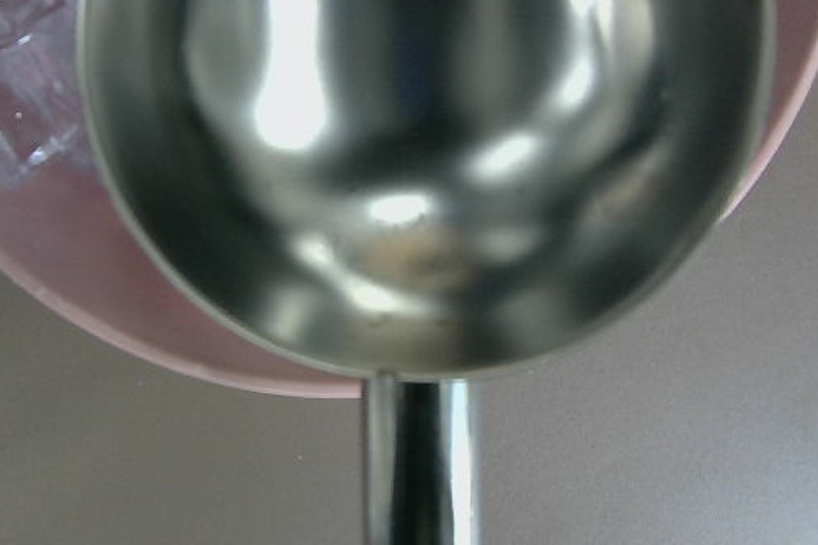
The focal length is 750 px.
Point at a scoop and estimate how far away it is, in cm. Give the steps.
Location: (428, 57)
Edges: (113, 192), (730, 192)
Span in pixels = 730 - 113 = 617 px
Actual span ~ 9.5 cm
Distance = focal length * actual span / span in pixels = 750 * 9.5 / 617 = 11.5 cm
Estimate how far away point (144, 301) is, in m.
0.169
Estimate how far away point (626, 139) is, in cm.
12.0
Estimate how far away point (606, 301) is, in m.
0.117
